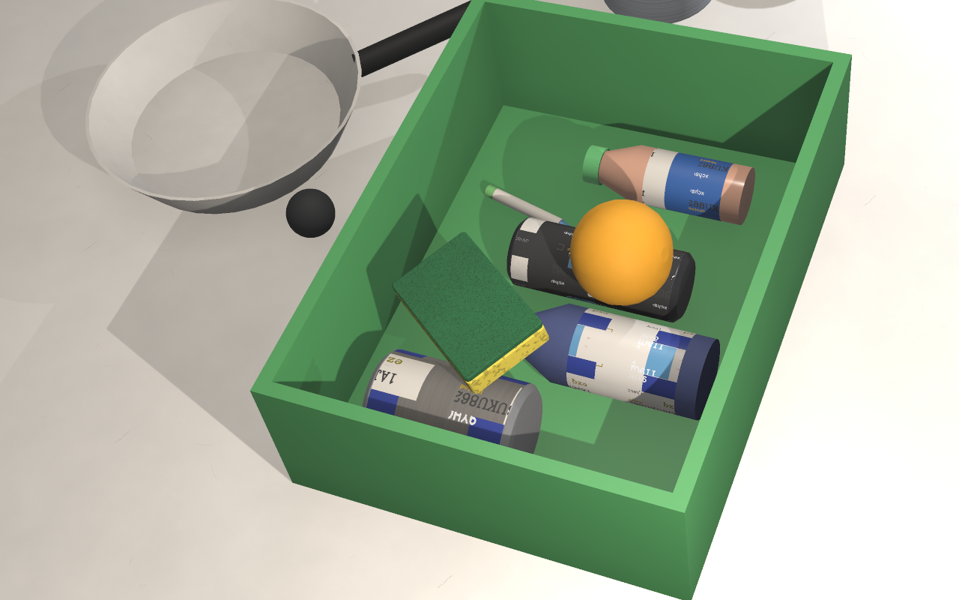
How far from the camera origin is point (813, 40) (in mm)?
1310

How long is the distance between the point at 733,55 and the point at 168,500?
0.534m

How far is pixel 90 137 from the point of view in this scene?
1297 mm

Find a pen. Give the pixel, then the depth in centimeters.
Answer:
(521,205), 122.8 centimeters

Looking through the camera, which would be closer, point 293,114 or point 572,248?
point 572,248

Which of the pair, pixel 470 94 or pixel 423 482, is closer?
pixel 423 482

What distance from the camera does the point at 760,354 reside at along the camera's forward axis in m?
1.052

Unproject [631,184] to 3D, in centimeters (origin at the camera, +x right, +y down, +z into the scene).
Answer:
(11.8, -8.9, 119.4)

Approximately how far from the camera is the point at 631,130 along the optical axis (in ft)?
4.176

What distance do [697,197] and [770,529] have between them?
271 mm

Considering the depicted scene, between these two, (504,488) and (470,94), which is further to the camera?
(470,94)

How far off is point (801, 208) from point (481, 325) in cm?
23.9

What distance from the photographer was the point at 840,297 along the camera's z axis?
1.146 metres

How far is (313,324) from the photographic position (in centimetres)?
106.3

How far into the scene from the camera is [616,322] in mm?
1087

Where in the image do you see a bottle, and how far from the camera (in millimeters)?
(673, 181), 1180 millimeters

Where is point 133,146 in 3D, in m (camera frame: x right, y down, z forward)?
(-0.301, -0.134, 1.342)

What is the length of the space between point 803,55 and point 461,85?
0.870 ft

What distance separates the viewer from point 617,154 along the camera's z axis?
1205mm
